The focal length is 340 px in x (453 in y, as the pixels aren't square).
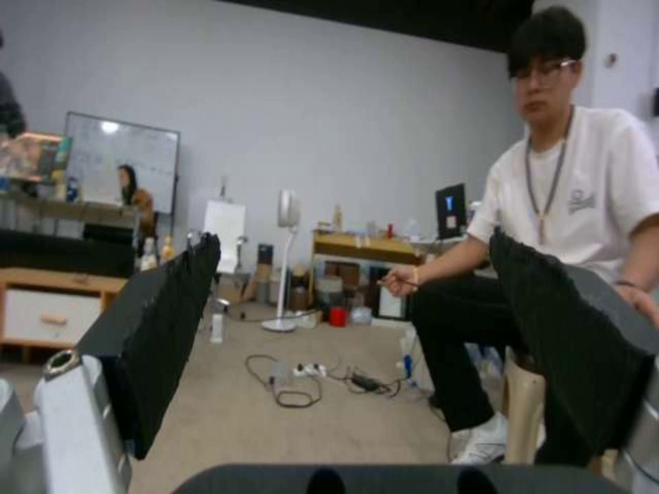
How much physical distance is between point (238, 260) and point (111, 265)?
138.5 cm

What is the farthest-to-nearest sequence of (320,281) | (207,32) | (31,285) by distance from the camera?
(207,32) > (320,281) > (31,285)

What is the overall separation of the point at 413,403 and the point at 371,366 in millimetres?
565

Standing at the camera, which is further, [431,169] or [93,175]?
[431,169]

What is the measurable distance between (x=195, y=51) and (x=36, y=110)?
2.104 metres

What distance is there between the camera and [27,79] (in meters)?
4.279

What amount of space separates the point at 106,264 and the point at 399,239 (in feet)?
9.553

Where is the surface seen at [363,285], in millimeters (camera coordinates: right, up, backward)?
(435, -360, -4420)

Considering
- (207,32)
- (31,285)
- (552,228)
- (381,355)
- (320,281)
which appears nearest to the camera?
(552,228)

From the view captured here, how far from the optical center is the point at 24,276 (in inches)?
67.01

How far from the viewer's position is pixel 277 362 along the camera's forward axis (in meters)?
2.166

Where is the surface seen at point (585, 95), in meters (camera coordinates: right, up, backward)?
(2.499, 1.131, -3.247)

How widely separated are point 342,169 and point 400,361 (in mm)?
2535

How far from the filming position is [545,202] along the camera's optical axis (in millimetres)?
1037

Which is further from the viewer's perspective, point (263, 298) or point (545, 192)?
point (263, 298)

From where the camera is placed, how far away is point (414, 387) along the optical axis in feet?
7.115

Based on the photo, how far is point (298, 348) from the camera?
2.660m

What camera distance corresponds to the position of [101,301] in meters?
1.672

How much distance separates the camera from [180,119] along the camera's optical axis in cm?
450.2

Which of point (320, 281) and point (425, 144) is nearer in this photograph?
point (320, 281)

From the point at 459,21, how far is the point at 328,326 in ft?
12.887

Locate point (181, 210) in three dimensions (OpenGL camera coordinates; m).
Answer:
(-2.016, 0.386, -4.489)

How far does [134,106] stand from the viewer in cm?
443.5
